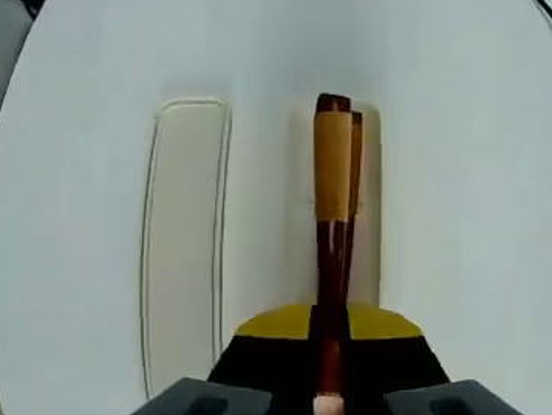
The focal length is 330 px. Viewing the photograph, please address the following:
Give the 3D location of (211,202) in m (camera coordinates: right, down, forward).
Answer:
(-0.040, -0.003, 0.199)

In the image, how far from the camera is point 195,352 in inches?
7.36

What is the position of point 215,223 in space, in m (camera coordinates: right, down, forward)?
(-0.037, 0.010, 0.197)

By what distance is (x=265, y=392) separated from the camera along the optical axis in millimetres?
67

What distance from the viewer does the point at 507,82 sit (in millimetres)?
185

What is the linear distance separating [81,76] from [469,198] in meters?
0.316

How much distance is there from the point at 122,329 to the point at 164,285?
0.160ft

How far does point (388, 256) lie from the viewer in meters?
0.181

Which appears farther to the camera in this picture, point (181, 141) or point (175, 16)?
point (175, 16)

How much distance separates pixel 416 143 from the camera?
189 mm

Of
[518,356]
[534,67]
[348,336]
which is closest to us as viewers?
[348,336]

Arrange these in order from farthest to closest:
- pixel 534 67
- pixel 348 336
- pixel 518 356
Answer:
pixel 534 67
pixel 518 356
pixel 348 336

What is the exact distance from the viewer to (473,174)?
0.593 ft

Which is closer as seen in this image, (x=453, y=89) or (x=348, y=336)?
(x=348, y=336)

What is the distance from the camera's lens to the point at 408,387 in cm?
6.5

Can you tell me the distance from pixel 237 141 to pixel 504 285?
0.196 metres

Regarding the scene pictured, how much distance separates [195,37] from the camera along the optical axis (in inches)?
8.73

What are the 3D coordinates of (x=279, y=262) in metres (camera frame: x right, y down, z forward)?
(0.001, 0.032, 0.189)

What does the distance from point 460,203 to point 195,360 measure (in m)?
0.191

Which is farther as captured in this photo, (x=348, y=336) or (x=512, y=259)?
(x=512, y=259)

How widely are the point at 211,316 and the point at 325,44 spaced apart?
7.69 inches

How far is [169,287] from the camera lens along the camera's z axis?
19.5 cm

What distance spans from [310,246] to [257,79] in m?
0.115
